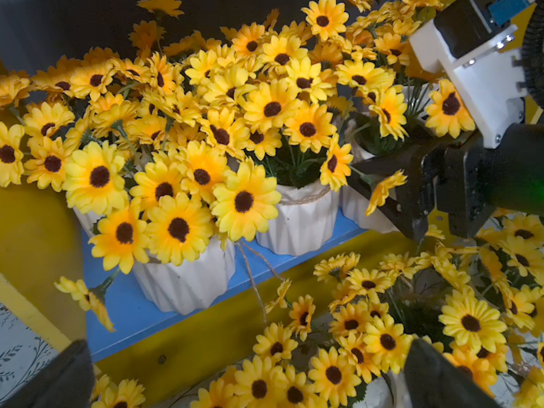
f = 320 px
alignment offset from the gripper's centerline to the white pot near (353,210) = 10 cm right and 8 cm down.
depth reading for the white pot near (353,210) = 31 cm.
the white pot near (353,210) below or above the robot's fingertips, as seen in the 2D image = Above.
